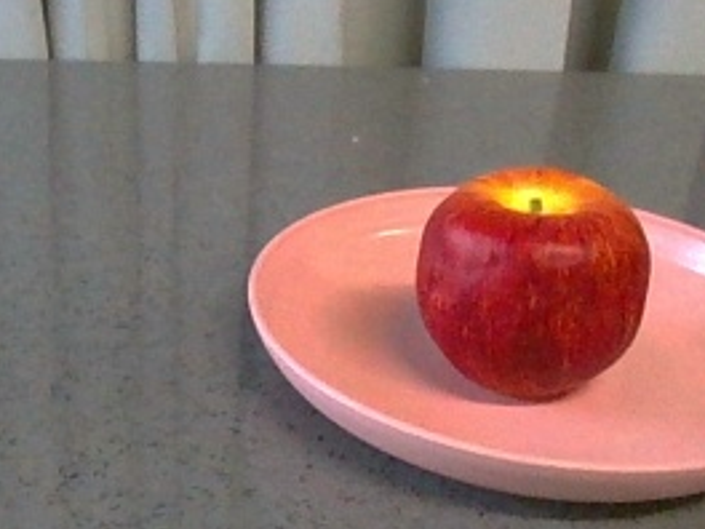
[INFO] the apple width across: 0.068 m
[INFO] lens-to-apple distance: 0.308 m
